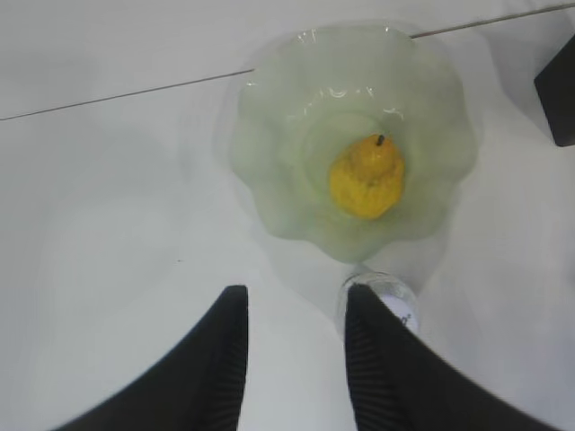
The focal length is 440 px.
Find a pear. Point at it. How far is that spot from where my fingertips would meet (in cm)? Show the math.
Where the fingertips would meet: pixel (296, 317), depth ≈ 12.0 cm
Pear: pixel (367, 176), depth ≈ 36.8 cm
Ahead = object depth − fingertip depth = 36.8 − 12.0 = 24.8 cm
Right of the fingertips ≈ 6.4 cm
Down from the fingertips ≈ -5.2 cm
Straight-line distance = √(ahead² + right² + down²) = √(24.8² + 6.4² + (-5.2)²) = 26.1 cm
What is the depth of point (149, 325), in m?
0.438
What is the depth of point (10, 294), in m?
0.463
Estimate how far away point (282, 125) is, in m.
0.447
